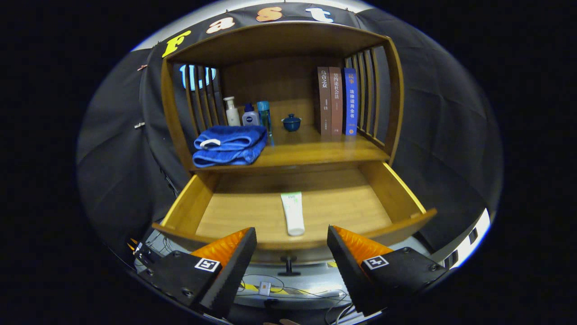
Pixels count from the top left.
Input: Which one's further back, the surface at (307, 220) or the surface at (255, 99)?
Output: surface at (255, 99)
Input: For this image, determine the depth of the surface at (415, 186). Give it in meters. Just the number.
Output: 0.729
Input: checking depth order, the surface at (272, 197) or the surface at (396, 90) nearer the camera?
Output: surface at (396, 90)
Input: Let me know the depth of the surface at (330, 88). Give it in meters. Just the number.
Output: 0.379
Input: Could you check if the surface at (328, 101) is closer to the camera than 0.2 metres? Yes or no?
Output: No.
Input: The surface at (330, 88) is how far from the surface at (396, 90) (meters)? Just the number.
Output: 0.211
